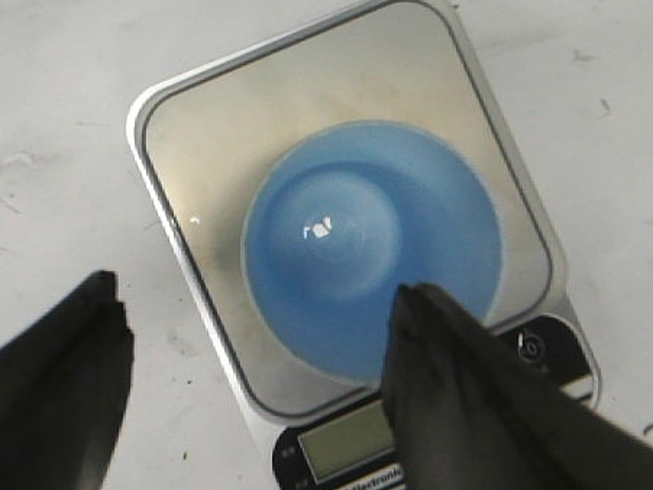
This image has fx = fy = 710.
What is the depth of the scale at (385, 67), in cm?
28.6
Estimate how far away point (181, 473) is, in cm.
30.9
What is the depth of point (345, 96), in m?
0.29
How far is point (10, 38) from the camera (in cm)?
31.7
